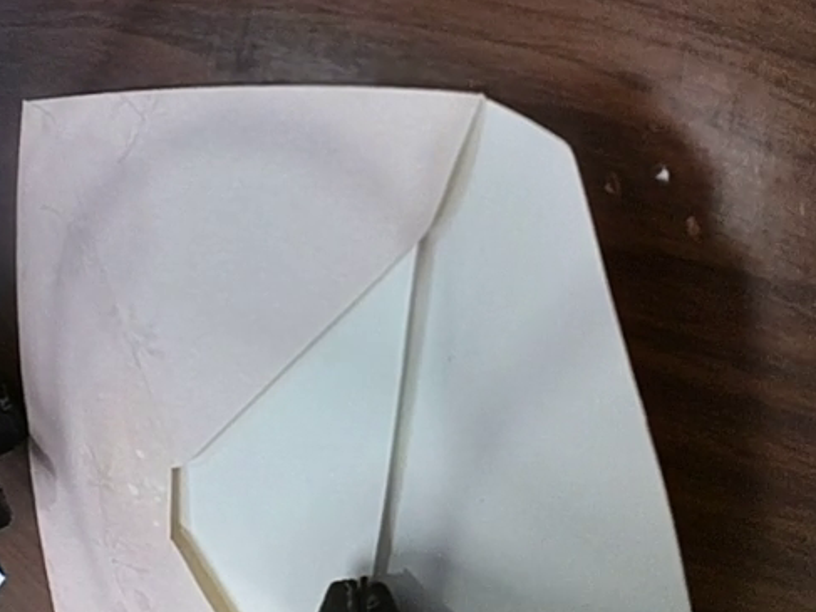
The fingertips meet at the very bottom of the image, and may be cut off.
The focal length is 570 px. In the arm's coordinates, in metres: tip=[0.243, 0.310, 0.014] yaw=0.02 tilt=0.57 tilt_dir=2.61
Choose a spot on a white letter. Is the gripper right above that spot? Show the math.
White letter: at (309, 428)
Going straight down, the gripper lands at: (363, 603)
Error right in the picture ≈ -0.008 m
Error up in the picture ≈ 0.034 m
Picture right, in the arm's axes = (cos(yaw), sin(yaw)) = (cos(0.02), sin(0.02)) = (1.000, 0.020)
Picture up, in the arm's axes = (-sin(yaw), cos(yaw)) = (-0.020, 1.000)
Move = error right * picture right + error up * picture up = -0.008 * (1.000, 0.020) + 0.034 * (-0.020, 1.000) = (-0.009, 0.034) m
New position = tip + move = (0.243, 0.310) + (-0.009, 0.034) = (0.234, 0.344) m
Length of the move = sqrt((-0.009)^2 + 0.034^2) = 0.035 m
Lined up (within 0.02 m)? 0.035 >= 0.02, so no
